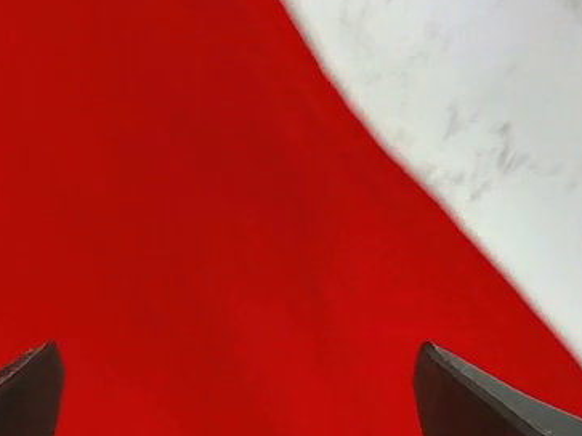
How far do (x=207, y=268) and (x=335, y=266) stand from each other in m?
0.069

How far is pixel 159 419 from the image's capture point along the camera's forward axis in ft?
1.097

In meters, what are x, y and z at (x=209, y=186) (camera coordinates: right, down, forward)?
(-0.044, -0.017, 0.339)

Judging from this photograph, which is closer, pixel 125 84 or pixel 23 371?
pixel 23 371

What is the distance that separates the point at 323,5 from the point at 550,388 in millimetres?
240

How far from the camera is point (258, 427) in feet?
1.104

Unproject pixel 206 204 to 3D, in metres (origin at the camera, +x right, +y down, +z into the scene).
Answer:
(-0.046, -0.007, 0.339)

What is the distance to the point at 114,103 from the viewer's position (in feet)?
1.115

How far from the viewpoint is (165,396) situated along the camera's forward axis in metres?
0.335

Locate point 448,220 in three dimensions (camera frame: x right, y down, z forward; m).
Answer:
(0.084, 0.002, 0.344)

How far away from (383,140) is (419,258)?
66mm

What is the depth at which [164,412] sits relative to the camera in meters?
0.335

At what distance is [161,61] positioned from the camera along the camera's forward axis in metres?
0.342

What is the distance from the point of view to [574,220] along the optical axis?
0.347 metres

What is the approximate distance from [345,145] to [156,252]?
0.117 m

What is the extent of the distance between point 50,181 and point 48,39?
0.254 ft

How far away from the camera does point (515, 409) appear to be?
10.3cm

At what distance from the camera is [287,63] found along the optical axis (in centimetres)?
34.4

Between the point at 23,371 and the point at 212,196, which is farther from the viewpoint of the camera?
the point at 212,196

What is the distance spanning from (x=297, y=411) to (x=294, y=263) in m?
0.081
